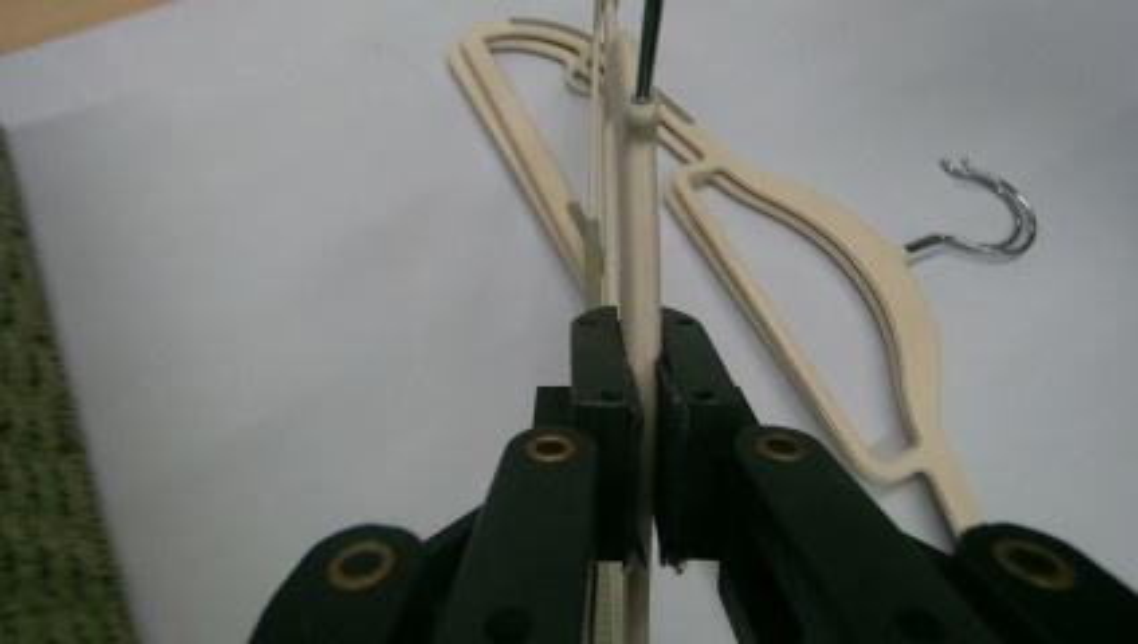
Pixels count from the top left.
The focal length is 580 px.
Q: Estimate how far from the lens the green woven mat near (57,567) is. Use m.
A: 0.160
